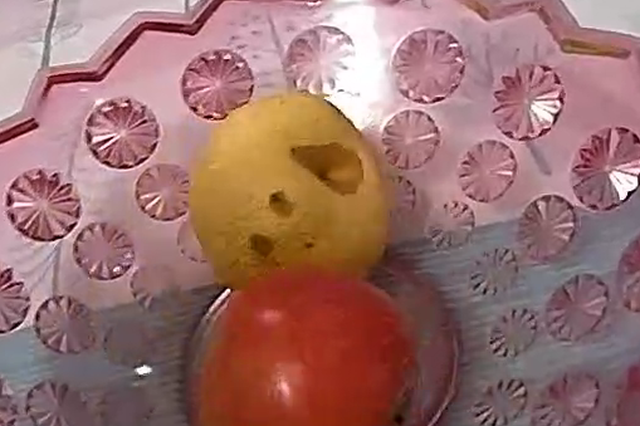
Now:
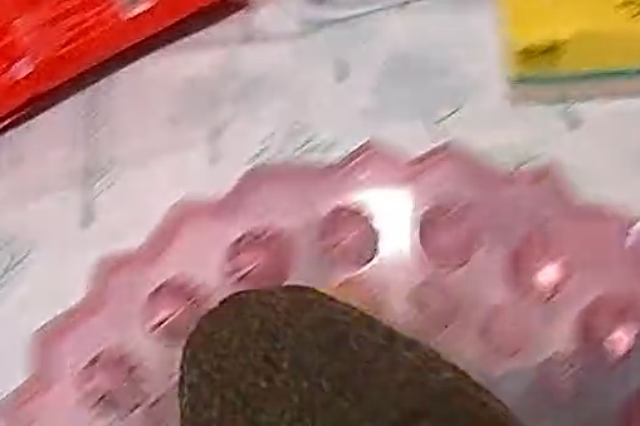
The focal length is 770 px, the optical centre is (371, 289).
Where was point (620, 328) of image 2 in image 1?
[624, 167]
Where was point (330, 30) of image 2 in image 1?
out of view
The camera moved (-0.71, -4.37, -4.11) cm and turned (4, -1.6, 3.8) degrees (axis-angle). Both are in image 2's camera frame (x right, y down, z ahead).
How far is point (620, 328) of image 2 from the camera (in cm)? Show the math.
Same point in image 1: (624, 167)
Lens distortion: too large to triangulate
Estimated depth ≈ 27.9 cm
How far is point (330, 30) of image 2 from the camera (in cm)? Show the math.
Same point in image 1: out of view, so can't triangulate
Estimated depth ≈ 54.0 cm
